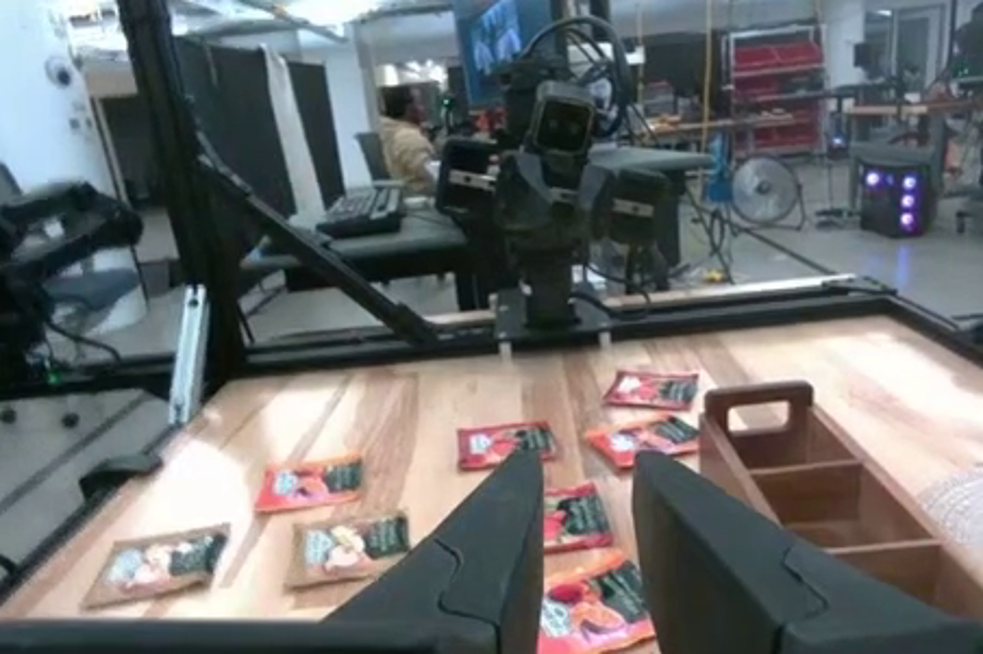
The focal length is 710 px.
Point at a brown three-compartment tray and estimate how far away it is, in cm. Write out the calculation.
Location: (825, 502)
Edges: (706, 399), (964, 560)
Apparent size = √((964 − 706)² + (560 − 399)²) = 304 px
True size ≈ 16.7 cm
Depth = focal length × true size / apparent size = 710 × 16.7 / 304 = 39.0 cm
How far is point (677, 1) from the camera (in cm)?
397.7
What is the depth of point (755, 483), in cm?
38.5
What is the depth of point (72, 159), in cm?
383.3
